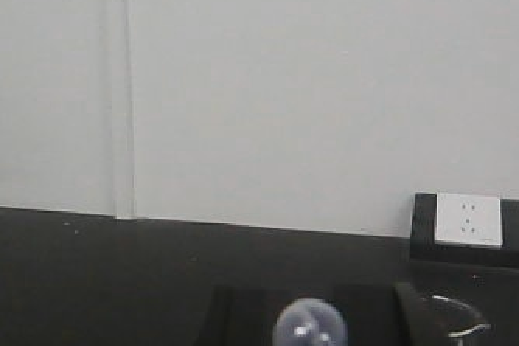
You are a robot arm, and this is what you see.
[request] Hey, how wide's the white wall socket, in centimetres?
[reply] That'd be about 8.5cm.
